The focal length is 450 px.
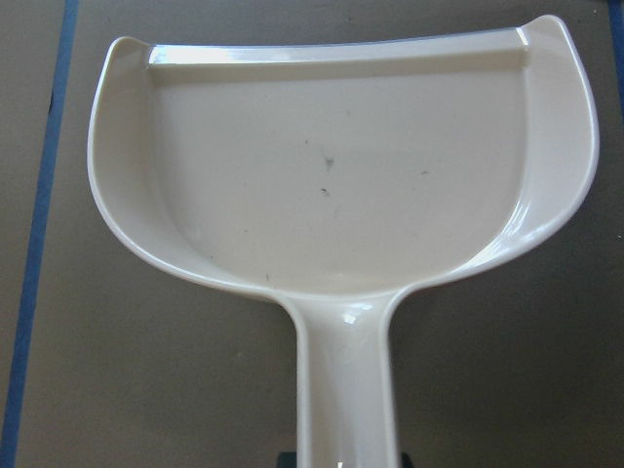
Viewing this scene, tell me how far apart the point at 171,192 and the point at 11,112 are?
0.147 metres

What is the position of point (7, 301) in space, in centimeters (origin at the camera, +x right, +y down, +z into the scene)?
(-19.5, 4.2, 28.9)

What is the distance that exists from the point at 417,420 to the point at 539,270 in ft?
0.399

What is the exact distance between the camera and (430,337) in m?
0.282

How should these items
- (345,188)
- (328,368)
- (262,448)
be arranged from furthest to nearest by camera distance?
(262,448)
(345,188)
(328,368)

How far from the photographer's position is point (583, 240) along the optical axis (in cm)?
29.2

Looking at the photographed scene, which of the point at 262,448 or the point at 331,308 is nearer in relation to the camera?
the point at 331,308

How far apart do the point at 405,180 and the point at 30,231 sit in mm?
243

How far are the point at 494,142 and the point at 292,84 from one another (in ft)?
0.407

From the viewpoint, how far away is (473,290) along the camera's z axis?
11.28 inches

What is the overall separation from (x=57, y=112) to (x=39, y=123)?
0.54 inches

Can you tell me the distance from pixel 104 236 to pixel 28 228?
2.02 inches

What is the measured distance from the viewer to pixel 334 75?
0.276 m

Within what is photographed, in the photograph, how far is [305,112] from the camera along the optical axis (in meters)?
0.268

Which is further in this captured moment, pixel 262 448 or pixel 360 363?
pixel 262 448

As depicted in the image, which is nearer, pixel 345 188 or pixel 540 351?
pixel 345 188

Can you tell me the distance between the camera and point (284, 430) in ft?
0.898

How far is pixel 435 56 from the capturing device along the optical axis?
0.903 ft

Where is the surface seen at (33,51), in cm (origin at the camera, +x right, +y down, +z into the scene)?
(-19.9, -13.2, 32.2)

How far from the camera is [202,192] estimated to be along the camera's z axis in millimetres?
264

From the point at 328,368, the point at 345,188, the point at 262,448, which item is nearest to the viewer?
the point at 328,368

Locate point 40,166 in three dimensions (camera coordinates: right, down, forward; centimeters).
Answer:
(-18.4, -4.8, 30.6)

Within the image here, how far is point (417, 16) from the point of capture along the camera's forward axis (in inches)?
12.67
